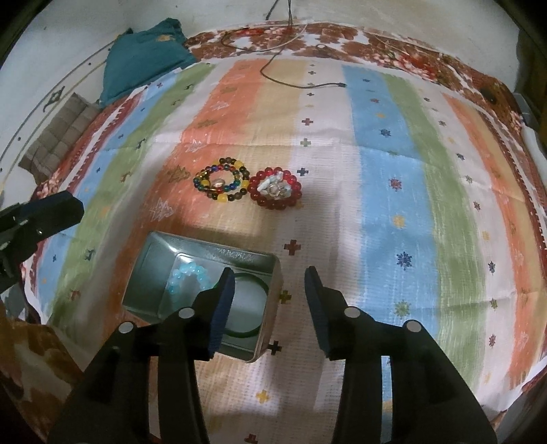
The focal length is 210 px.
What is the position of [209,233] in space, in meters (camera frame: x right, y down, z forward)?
(-0.081, 0.013, 0.258)

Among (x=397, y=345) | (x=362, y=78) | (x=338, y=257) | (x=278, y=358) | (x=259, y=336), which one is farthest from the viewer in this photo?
(x=362, y=78)

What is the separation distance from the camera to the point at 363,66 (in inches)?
18.03

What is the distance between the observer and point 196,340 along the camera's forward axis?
0.214 ft

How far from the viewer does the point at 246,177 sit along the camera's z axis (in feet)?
0.967

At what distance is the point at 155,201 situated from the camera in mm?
283

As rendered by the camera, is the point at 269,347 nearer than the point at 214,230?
Yes

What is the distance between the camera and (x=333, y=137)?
312 mm

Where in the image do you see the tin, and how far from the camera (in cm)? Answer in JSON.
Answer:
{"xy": [150, 273], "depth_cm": 19.6}

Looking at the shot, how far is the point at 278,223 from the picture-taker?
0.845ft

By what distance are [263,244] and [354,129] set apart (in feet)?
0.835

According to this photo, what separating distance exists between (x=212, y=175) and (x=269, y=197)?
0.098 metres

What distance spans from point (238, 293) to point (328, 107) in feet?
1.187

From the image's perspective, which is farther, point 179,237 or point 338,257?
point 338,257

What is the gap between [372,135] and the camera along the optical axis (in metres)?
0.311

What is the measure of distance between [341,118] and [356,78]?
21.7 cm

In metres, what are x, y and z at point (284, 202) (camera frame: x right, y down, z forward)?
(0.015, -0.027, 0.269)

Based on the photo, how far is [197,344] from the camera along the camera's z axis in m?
0.064
